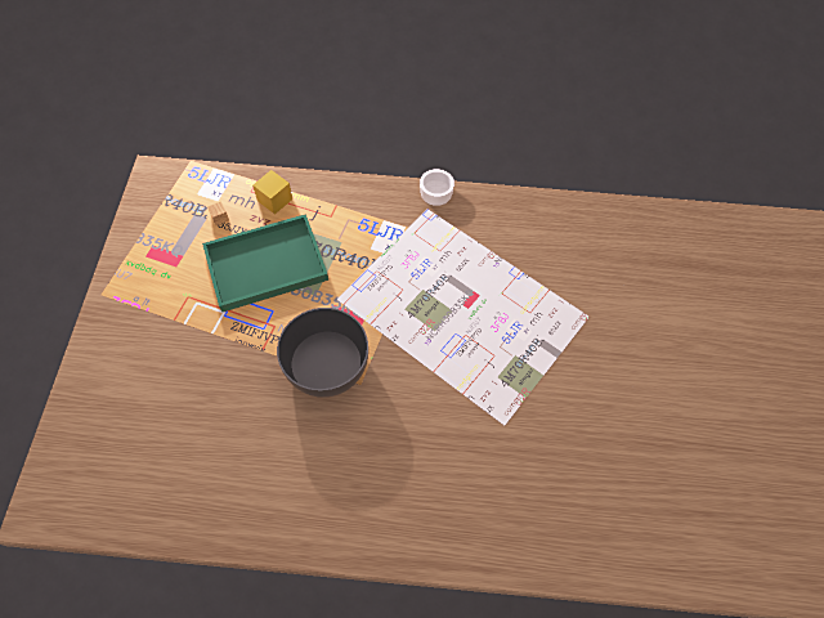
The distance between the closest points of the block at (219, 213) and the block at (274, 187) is 5 cm.
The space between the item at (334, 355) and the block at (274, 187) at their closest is 21 cm.
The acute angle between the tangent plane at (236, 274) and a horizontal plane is 0 deg.
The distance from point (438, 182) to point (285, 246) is 26 cm.
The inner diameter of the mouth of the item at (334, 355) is 11 cm.
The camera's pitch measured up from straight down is 28 deg.
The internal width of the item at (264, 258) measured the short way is 10 cm.
